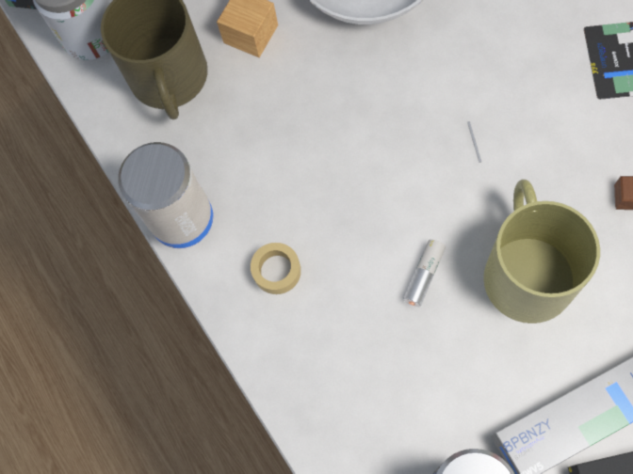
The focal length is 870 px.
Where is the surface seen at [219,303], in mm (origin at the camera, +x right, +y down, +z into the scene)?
(-96, 66, 856)

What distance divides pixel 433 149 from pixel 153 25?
327 millimetres

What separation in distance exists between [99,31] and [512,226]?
0.473 meters

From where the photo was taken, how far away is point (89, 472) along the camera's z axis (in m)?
1.451

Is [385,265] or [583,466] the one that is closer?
[583,466]

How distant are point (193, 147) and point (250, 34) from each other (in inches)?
5.18

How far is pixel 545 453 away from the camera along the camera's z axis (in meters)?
0.755

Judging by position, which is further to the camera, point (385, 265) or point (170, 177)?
point (385, 265)

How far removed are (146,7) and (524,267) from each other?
1.524 ft

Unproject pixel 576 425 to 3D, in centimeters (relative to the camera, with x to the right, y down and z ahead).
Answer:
(22.6, 16.4, 76.1)

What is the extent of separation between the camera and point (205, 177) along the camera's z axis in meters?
0.900

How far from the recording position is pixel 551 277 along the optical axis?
32.95 inches

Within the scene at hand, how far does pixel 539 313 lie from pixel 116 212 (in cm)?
99.7

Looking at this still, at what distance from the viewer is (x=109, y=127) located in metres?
0.927

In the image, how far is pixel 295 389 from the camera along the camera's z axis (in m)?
0.824

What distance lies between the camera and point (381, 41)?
936 millimetres

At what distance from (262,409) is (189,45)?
36.5 centimetres

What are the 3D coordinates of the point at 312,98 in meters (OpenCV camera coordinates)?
(-0.005, -0.147, 0.920)

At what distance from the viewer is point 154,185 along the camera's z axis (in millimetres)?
768

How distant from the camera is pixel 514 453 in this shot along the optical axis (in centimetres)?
75.7
